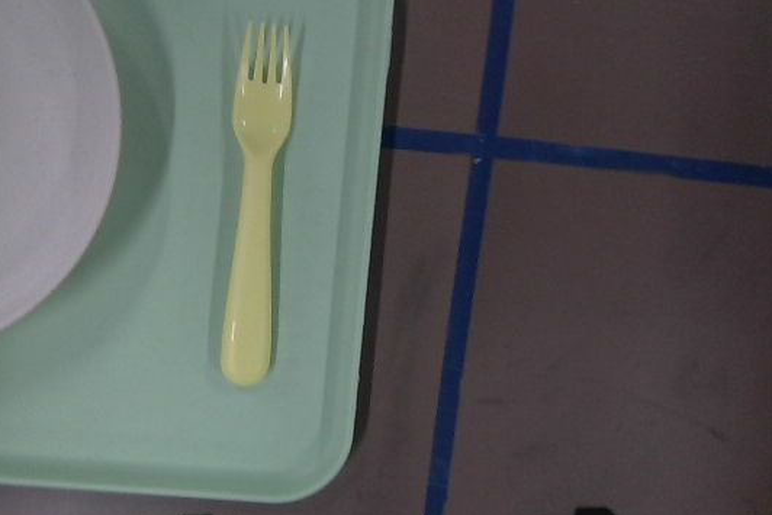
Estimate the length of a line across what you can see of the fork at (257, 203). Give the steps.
True span ≈ 16.0 cm
Opposite edges: (248, 385), (266, 27)
Apparent span = √((266 - 248)² + (385 - 27)²) = 358 px
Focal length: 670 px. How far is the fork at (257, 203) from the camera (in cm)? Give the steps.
Distance = focal length · true span / apparent span = 670 · 16.0 / 358 = 29.9 cm
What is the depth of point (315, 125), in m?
0.300
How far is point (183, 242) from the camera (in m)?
0.305
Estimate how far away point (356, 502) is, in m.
0.321
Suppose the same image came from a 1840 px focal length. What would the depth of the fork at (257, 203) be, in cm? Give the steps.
Distance = focal length · true span / apparent span = 1840 · 16.0 / 358 = 82.2 cm
